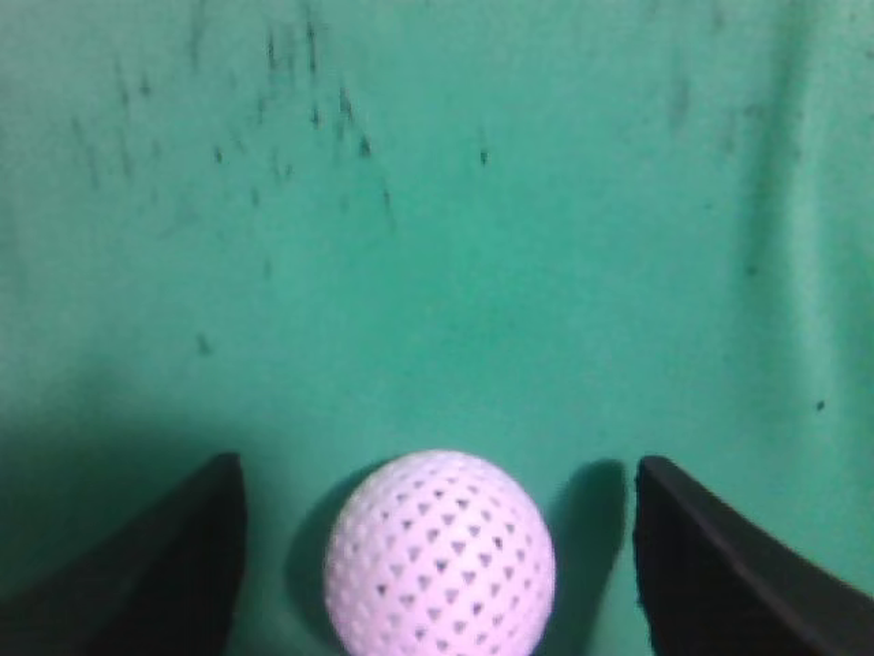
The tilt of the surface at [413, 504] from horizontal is 56 deg.
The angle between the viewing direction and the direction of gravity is 15 deg.
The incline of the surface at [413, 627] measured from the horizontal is 15 deg.
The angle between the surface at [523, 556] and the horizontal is 54 deg.
